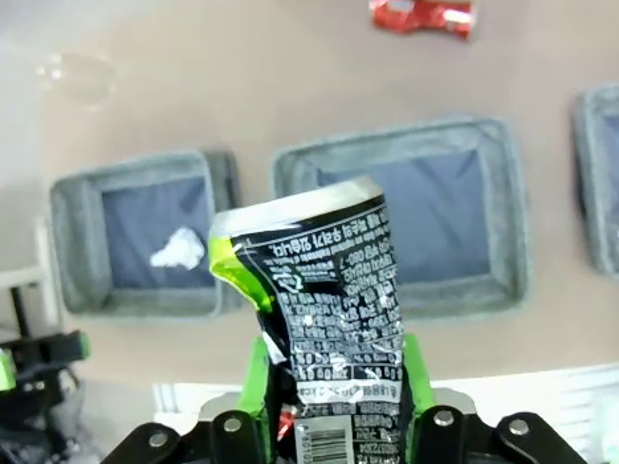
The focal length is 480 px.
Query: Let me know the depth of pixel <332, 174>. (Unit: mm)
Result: 623
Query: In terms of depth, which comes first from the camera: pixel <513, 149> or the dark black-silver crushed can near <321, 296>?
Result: dark black-silver crushed can near <321, 296>
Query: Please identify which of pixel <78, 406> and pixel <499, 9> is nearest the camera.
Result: pixel <499, 9>
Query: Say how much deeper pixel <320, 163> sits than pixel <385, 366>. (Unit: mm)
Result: 504
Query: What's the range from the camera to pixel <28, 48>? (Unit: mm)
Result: 1879
